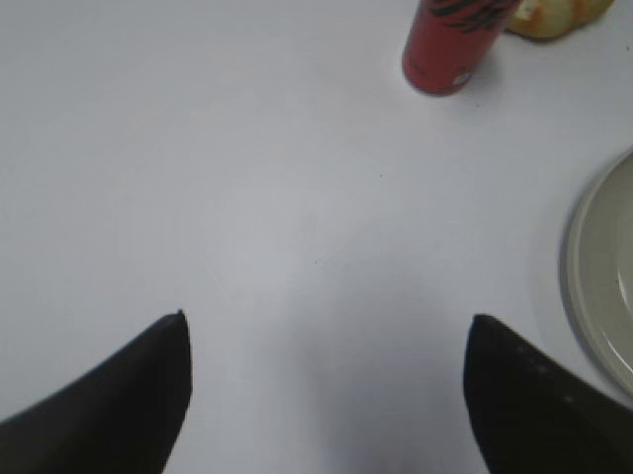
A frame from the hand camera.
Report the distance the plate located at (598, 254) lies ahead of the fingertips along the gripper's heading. 20.3 cm
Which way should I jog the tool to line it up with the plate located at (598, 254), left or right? right
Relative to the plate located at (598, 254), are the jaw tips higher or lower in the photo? lower
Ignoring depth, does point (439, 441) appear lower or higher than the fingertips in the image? lower
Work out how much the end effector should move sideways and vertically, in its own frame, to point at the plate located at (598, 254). 18.8 cm to the right; 6.8 cm down
